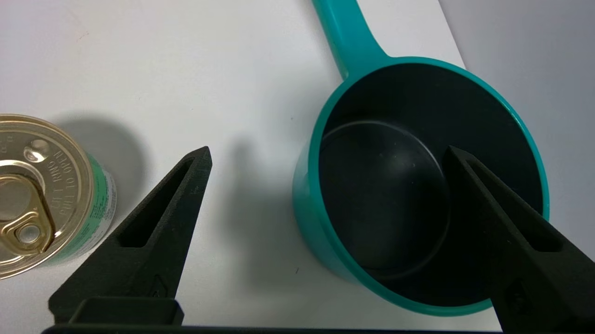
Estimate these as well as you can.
Which has the larger depth value, the saucepan at 386,194 or the surface at 466,91? Answer: saucepan at 386,194
i need the depth for the surface at 309,266
(in mm) A rough figure will do. Digits only. Answer: 187
Work out whether the surface at 575,32 or the surface at 529,80 is the more distant one. Answer: surface at 529,80
Quick one: the surface at 338,317 or the surface at 185,196, which is farther out from the camera? Answer: surface at 338,317
what's the real distance the surface at 338,317 to the surface at 247,292
(in mm) A rough figure will do. Digits only. Answer: 58
Could you check if the surface at 247,292 is closer to the camera than 400mm? Yes or no? Answer: Yes
